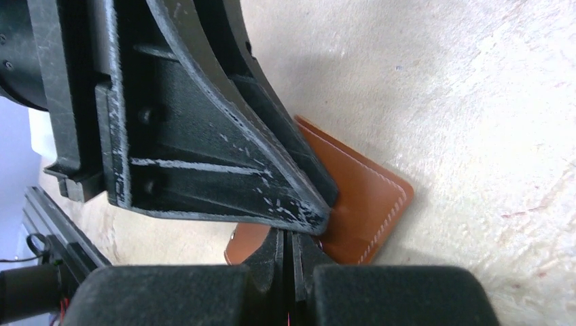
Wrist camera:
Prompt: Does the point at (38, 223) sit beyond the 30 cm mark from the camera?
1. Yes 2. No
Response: 1.

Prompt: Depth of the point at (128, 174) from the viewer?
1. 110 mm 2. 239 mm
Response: 1.

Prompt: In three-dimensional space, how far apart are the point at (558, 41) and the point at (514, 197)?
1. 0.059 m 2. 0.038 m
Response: 1.

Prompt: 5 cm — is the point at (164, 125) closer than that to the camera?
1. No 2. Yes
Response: 1.

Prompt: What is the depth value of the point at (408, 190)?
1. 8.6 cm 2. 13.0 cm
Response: 2.

